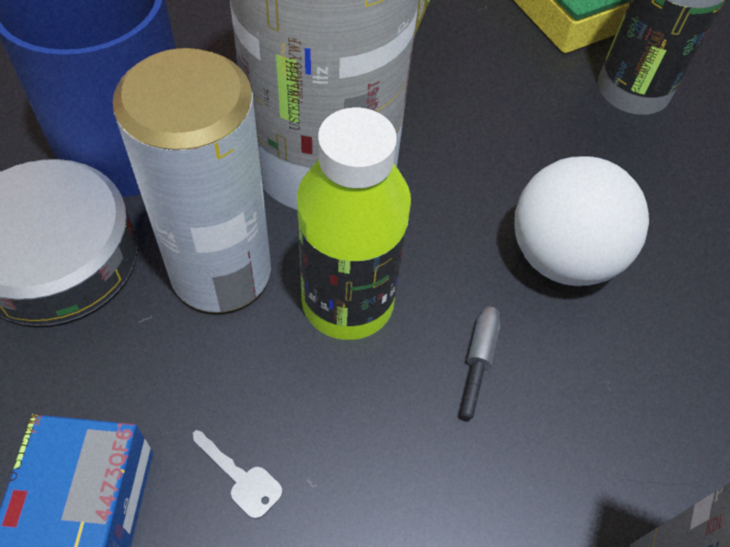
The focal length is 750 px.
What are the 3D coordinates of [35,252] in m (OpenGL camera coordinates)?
(-0.159, 0.010, -0.361)

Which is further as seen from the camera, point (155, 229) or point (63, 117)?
point (63, 117)

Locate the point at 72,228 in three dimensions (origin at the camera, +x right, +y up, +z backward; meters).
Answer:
(-0.144, 0.022, -0.369)

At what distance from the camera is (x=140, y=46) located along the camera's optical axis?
35.1 centimetres

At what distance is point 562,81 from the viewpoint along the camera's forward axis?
0.490 m

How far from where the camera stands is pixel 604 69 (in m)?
0.478

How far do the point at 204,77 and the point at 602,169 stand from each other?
19.5cm

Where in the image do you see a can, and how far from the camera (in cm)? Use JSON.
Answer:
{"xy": [198, 173], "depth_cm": 29.0}

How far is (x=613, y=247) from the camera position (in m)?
0.359

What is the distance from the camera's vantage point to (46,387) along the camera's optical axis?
0.362 m

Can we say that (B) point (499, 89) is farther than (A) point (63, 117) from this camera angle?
Yes

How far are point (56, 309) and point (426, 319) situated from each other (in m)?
0.185

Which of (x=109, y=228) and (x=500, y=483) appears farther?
(x=109, y=228)

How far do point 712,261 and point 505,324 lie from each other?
0.423 ft

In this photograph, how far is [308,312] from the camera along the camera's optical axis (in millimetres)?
380

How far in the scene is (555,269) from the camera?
14.72 inches

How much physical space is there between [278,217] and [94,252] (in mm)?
104

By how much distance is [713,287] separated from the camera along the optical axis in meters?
0.411
